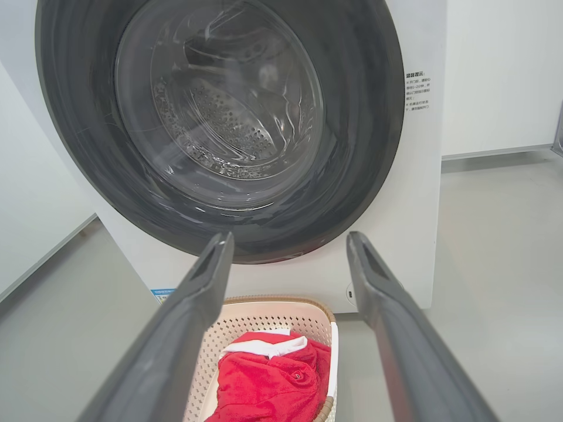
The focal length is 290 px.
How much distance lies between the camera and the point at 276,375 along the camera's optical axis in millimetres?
429

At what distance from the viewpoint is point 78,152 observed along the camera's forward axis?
0.46 metres

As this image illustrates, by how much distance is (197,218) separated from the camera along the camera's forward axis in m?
0.49

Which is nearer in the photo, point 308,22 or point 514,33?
point 308,22

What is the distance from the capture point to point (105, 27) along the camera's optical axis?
1.223 feet

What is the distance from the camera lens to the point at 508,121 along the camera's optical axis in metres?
0.86

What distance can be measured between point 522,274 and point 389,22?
0.57 meters

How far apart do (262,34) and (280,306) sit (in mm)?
416

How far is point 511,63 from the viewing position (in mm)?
786

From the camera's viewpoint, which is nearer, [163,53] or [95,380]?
[163,53]

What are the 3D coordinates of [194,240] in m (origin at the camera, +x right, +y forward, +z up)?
(-0.145, 0.495, -0.049)

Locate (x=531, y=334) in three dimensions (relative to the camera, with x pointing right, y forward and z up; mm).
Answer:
(430, 446, -213)

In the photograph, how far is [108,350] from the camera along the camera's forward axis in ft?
2.32

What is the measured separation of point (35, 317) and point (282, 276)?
2.843ft

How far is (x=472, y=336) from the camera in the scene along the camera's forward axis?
479 mm

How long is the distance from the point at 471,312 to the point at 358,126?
432 millimetres

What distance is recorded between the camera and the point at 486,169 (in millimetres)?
978

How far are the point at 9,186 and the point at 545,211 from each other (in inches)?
60.78

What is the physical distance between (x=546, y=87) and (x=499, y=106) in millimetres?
133

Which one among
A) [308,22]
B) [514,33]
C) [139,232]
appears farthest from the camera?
[514,33]

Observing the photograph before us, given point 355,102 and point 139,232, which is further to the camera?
point 139,232

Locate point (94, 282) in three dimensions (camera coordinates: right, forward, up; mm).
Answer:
(-640, 1008, -245)

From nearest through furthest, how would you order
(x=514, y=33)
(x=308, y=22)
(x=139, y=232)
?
(x=308, y=22)
(x=139, y=232)
(x=514, y=33)
